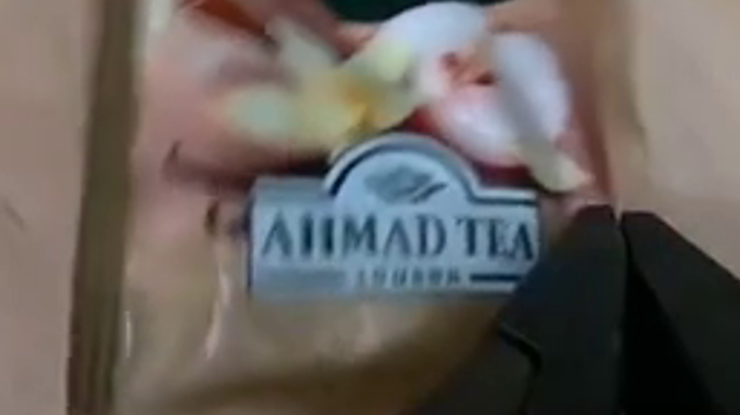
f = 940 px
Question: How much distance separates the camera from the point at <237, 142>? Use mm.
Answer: 96

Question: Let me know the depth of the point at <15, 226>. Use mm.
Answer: 95

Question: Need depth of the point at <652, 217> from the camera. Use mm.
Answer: 101

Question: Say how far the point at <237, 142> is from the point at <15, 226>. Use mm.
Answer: 21

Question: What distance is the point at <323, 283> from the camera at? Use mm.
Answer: 92

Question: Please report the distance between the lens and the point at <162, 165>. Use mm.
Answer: 95

